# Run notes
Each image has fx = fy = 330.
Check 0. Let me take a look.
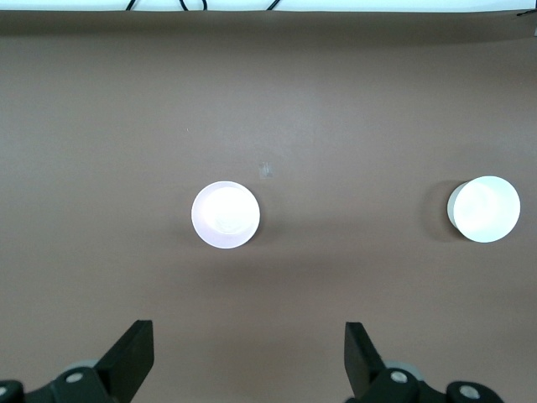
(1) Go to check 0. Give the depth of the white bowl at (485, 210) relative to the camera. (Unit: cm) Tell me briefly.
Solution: Estimated at 59.8 centimeters.
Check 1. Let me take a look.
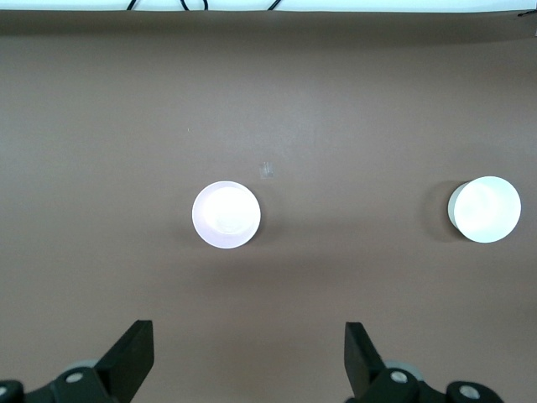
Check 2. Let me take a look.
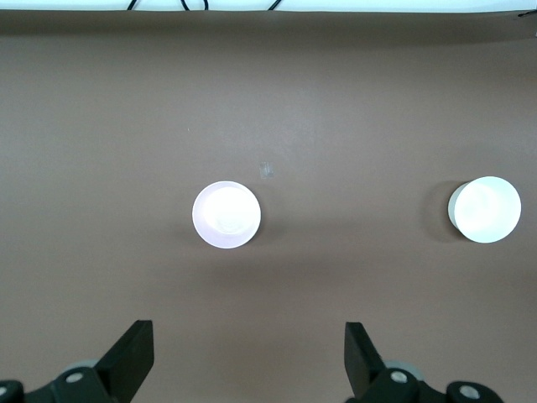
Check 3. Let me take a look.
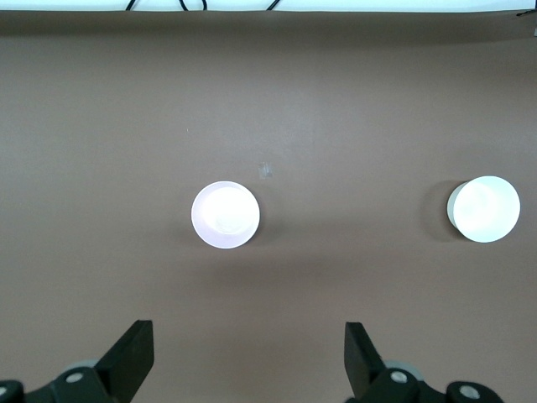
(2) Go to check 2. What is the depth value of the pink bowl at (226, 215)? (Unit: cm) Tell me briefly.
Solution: Looks like 60.7 centimeters.
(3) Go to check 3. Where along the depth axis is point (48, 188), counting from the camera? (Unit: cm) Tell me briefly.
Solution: That's 60.5 centimeters.
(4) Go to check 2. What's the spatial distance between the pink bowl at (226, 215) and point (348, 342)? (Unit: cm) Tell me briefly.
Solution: My estimate is 48.0 centimeters.
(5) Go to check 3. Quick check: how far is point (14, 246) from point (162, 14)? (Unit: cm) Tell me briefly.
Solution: Around 51.5 centimeters, point to point.
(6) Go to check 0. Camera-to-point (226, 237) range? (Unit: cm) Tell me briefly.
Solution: 60.3 centimeters.
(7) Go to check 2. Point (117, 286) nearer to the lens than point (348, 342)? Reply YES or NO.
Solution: NO
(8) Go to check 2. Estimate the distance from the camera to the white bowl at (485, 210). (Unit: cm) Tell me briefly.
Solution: It's 59.8 centimeters away.
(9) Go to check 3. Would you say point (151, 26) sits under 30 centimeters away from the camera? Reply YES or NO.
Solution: NO
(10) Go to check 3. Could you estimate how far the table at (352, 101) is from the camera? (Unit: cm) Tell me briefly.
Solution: Estimated at 59.0 centimeters.
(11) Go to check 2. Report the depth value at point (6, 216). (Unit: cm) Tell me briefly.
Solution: The depth is 61.1 centimeters.
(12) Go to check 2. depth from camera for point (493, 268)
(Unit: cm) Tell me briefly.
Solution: Approximately 62.0 centimeters.
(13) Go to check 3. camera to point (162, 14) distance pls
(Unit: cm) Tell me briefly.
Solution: The camera is 57.5 centimeters from point (162, 14).
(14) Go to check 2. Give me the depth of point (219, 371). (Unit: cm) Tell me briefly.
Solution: It's roughly 64.1 centimeters from the lens.
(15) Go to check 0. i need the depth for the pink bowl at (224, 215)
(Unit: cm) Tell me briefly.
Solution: Roughly 60.7 centimeters from the viewpoint.
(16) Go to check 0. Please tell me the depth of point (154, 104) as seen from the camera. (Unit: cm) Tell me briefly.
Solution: Roughly 59.0 centimeters from the viewpoint.
